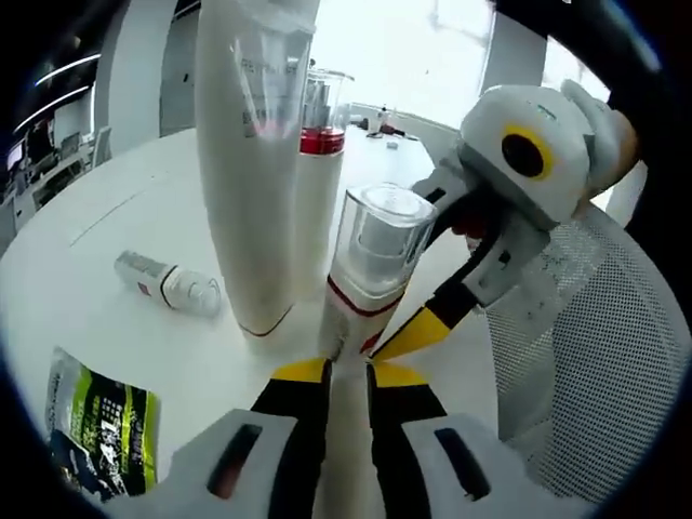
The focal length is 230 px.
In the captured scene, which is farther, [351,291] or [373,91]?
[373,91]

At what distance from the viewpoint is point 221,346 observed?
13.6 cm

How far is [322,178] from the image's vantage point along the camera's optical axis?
0.124 metres

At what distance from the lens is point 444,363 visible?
159 millimetres

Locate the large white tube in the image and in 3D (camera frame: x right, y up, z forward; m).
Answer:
(254, 162), at (-0.031, 0.032, 0.066)

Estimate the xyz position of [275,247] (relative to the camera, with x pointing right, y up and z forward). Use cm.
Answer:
(-3.3, 0.5, 9.8)

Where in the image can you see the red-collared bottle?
[319, 151]

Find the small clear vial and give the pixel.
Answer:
[168,283]

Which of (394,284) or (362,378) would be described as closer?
(394,284)

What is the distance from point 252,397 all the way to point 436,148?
242.4cm

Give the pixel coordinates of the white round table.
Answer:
(97, 227)

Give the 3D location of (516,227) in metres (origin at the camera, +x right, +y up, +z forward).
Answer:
(0.099, 0.019, 0.109)

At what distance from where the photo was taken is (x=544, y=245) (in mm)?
99

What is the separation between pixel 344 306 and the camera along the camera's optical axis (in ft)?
0.301

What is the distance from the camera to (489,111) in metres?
0.073

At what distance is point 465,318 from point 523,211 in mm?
133

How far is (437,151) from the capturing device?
2.020m

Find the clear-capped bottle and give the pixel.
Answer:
(373,270)

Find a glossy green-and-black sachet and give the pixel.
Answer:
(97, 427)

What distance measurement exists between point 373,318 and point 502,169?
0.318 feet

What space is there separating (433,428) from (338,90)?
0.522 ft

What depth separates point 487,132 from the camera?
3.21 inches

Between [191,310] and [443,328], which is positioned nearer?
[443,328]
